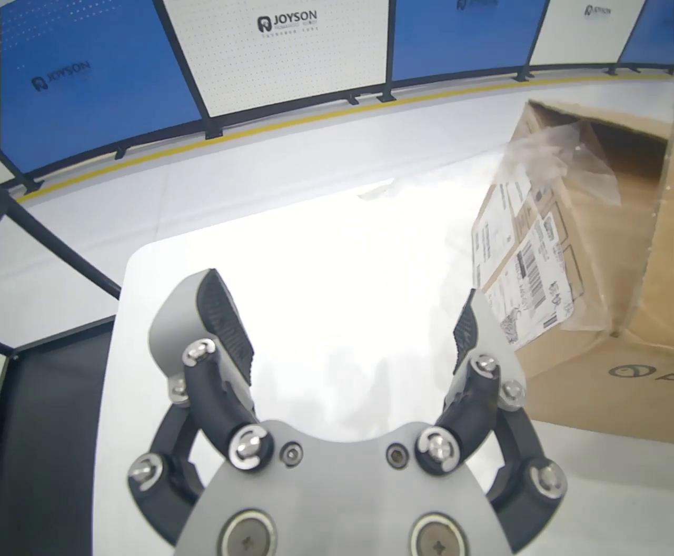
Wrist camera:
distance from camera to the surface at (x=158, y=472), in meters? 0.064m
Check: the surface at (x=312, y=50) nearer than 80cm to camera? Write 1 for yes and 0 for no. 0
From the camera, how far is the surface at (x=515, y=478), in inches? 2.6in
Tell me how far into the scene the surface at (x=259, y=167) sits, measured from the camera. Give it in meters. 1.648m
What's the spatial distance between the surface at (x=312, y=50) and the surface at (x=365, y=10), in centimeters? 44.2cm
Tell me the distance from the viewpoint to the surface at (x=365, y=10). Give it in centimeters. 160.8cm
